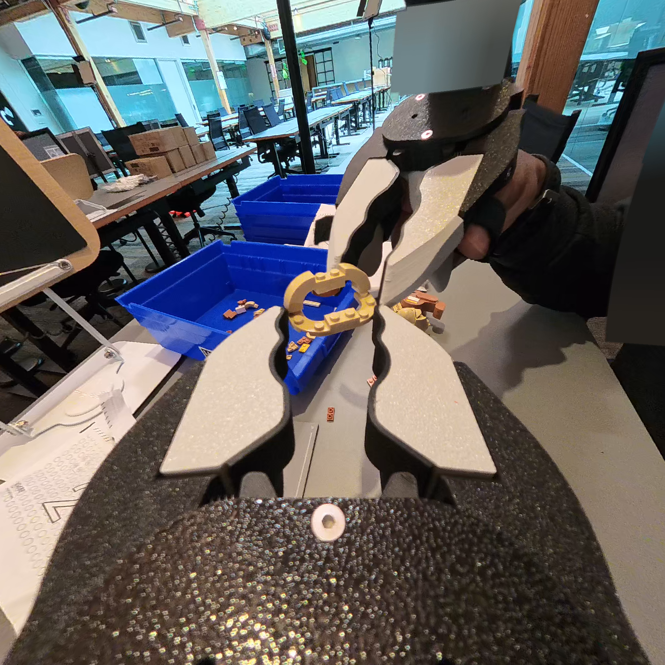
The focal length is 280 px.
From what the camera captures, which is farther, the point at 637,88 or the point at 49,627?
the point at 637,88

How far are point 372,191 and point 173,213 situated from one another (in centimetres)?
430.8

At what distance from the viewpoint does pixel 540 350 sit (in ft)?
1.183

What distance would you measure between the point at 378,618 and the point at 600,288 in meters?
0.399

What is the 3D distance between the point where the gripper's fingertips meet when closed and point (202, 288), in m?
0.441

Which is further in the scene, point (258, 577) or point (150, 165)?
point (150, 165)

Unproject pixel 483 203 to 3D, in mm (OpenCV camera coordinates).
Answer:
(80, -68, 148)

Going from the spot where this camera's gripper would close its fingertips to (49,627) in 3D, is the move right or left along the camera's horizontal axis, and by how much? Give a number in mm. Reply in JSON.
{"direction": "left", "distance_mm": 41}

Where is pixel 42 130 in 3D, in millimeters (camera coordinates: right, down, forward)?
(-1858, -1298, 1789)

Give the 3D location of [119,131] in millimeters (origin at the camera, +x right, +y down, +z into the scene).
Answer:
(-1761, -1660, 2304)

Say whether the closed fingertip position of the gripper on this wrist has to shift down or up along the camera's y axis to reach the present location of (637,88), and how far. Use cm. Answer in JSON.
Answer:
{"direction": "up", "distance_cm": 48.3}

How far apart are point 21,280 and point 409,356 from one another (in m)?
0.474

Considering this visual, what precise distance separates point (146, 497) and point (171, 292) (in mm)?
472

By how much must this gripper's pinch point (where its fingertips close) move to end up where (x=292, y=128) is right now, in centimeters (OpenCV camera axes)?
(-51.8, -265.5, 350.6)

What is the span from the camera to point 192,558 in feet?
0.146

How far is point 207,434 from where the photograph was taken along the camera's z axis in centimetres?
6.8

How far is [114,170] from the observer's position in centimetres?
230.1

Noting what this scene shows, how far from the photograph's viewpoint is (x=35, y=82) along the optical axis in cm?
498.8

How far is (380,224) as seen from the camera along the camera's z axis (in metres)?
0.186

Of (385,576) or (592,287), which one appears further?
(592,287)

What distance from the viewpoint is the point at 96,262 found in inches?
69.48

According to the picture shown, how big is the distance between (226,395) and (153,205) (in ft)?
7.330

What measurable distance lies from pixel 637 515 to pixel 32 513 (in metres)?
0.536

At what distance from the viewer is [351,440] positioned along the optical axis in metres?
0.305

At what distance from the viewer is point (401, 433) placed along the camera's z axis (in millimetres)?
69

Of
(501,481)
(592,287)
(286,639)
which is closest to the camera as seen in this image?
(286,639)

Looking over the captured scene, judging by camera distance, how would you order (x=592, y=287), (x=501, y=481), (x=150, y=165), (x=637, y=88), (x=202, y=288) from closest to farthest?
(x=501, y=481) → (x=592, y=287) → (x=202, y=288) → (x=637, y=88) → (x=150, y=165)
